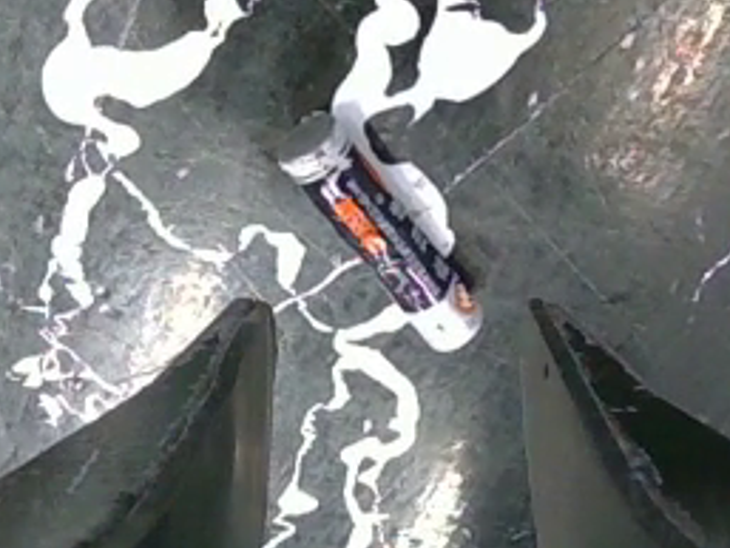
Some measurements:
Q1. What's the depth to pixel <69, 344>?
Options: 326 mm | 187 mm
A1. 187 mm

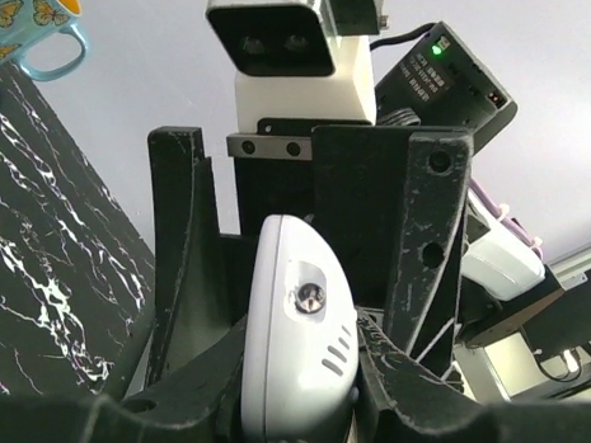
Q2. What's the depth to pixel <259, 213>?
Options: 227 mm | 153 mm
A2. 227 mm

